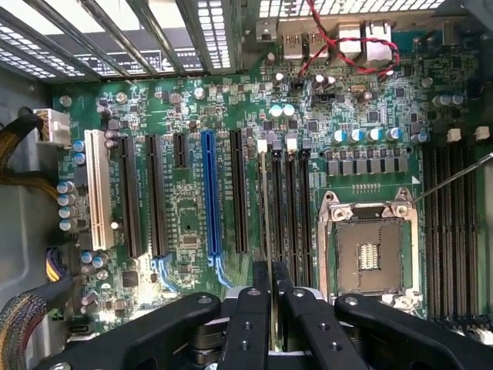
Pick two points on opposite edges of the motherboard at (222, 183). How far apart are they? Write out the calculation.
True span ≈ 27.2 cm
Opposite edges: (60, 191), (424, 174)
Span in the image = √((424 − 60)² + (191 − 174)²) = 364 px
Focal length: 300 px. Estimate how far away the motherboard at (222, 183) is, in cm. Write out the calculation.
Depth = focal length × true span / span in the image = 300 × 27.2 / 364 = 22.4 cm
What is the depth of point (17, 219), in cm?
19.6
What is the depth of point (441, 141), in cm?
20.8
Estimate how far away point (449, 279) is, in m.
0.230
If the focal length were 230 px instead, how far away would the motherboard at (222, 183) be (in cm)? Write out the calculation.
Depth = focal length × true span / span in the image = 230 × 27.2 / 364 = 17.2 cm
